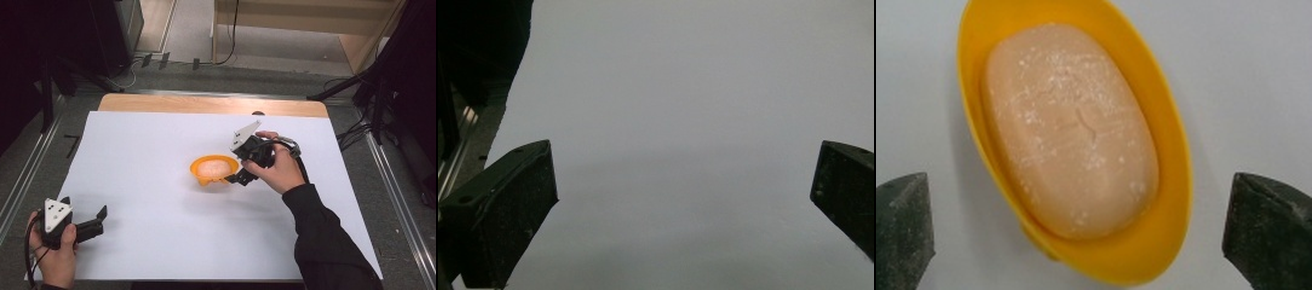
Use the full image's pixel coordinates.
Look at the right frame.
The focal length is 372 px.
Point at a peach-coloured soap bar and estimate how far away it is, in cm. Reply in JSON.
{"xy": [1071, 130], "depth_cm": 13.2}
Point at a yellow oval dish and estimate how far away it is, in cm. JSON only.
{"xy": [1164, 140], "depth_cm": 14.5}
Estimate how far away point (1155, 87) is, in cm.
14.9
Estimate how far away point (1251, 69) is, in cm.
20.3
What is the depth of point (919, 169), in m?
0.18
